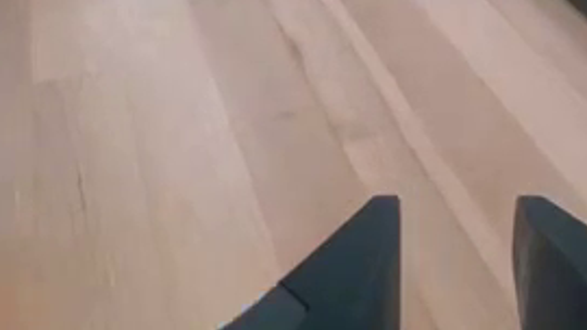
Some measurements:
> How far is the surface at (238, 224) from me, looking through this camera?
1. 133.1 centimetres 2. 50.8 centimetres 3. 31.3 centimetres 4. 82.2 centimetres
3. 31.3 centimetres
> Which of the surface at (346, 107) and the surface at (81, 224) is at the front, depth-wise?
1. the surface at (81, 224) 2. the surface at (346, 107)
1. the surface at (81, 224)
> Given the surface at (44, 265) and the surface at (320, 129), return the one closer to the camera.
1. the surface at (44, 265) 2. the surface at (320, 129)
1. the surface at (44, 265)
> In this image, is the surface at (488, 176) over 10 centimetres away from the camera?
1. Yes 2. No
1. Yes
> How far away does the surface at (68, 189) sit from the point where this was shot?
1. 52.5 centimetres 2. 82.2 centimetres 3. 33.5 centimetres 4. 21.4 centimetres
3. 33.5 centimetres
